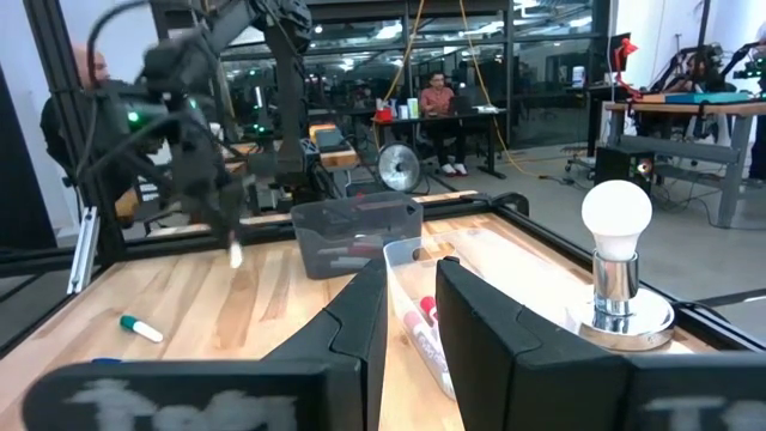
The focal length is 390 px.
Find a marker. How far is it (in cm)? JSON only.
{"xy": [132, 323], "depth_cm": 46.9}
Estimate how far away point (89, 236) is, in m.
0.631
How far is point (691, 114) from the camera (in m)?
2.749
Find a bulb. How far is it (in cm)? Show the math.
Location: (615, 204)
Edge pixels: (597, 250), (630, 182)
Size in the image = √((630 - 597)² + (250 - 182)²) = 76 px
True size ≈ 7.1 cm
Depth = focal length · true size / size in the image = 390 · 7.1 / 76 = 36.4 cm
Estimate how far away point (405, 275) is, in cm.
55.7
